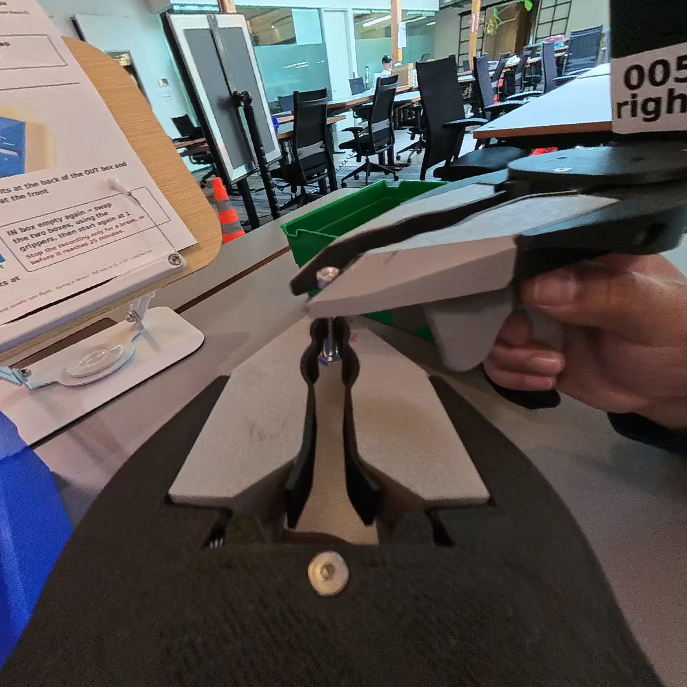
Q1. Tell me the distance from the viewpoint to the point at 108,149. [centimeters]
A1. 30.6cm

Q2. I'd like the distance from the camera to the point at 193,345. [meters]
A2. 0.397m

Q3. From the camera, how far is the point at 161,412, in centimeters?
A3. 32.0cm

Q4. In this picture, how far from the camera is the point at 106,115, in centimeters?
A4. 30.8cm

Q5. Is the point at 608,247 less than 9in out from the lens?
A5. Yes

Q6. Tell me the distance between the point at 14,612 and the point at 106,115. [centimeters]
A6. 38.7cm

